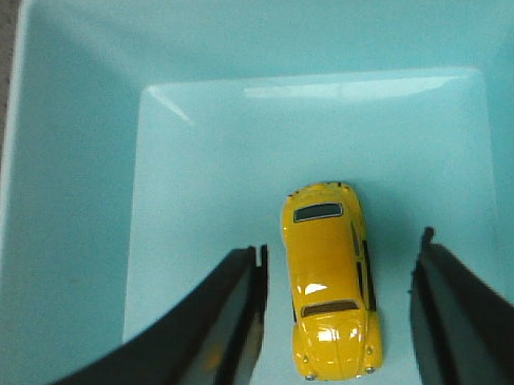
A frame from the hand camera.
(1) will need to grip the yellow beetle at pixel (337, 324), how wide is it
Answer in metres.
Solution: 0.04m.
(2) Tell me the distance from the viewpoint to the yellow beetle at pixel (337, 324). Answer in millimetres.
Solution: 260mm.
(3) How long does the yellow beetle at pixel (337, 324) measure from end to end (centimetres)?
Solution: 10cm.
